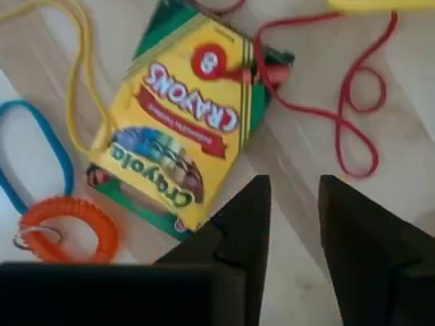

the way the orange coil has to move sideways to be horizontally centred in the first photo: right.
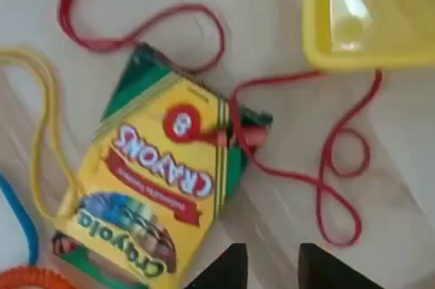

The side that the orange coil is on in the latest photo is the left.
